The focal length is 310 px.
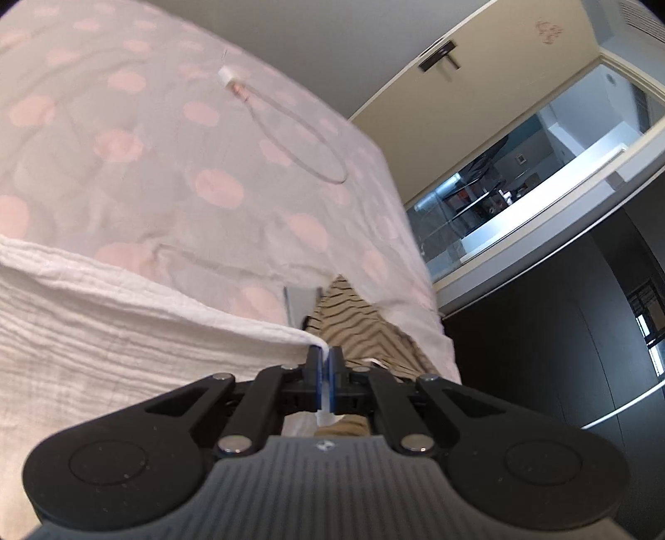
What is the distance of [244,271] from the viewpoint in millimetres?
350

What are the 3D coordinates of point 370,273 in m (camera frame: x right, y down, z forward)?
(0.072, -0.004, 0.532)

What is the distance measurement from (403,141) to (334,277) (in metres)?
1.654

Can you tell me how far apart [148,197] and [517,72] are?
2127 mm

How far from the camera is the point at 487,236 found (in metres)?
2.861

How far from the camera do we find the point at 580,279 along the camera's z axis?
1.147 m

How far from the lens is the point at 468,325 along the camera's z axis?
1.583 metres

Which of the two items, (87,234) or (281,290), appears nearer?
(87,234)

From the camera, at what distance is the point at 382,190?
2.661 ft

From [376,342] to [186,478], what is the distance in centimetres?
32.9

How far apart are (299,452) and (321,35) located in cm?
180.8

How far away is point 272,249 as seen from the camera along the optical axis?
399 millimetres

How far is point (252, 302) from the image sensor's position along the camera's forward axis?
33.5 centimetres

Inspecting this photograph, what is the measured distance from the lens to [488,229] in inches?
113.80

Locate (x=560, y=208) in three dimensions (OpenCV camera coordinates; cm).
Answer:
(123.3, -36.0, 127.6)

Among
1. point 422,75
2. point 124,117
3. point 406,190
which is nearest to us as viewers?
point 124,117

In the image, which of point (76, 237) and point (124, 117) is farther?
point (124, 117)
